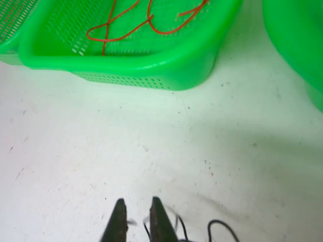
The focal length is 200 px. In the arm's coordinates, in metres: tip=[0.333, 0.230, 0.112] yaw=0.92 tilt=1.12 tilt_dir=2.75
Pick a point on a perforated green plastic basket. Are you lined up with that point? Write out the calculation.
Perforated green plastic basket: at (117, 66)
Spot straight below the gripper: (187, 219)
Offset right in the image ≈ -0.013 m
Offset up in the image ≈ 0.090 m
Image right, in the arm's axes = (cos(yaw), sin(yaw)) = (cos(0.92), sin(0.92)) = (0.606, 0.796)
Image up, in the arm's axes = (-sin(yaw), cos(yaw)) = (-0.796, 0.606)
Move = offset right × image right + offset up × image up = -0.013 × (0.606, 0.796) + 0.090 × (-0.796, 0.606) = (-0.080, 0.044) m
Goal = tip + move = (0.333, 0.230) + (-0.080, 0.044) = (0.253, 0.274) m
Length of the move = √((-0.080)² + 0.044²) = 0.091 m
Lined up (within 0.02 m)? 0.091 ≥ 0.02, so no
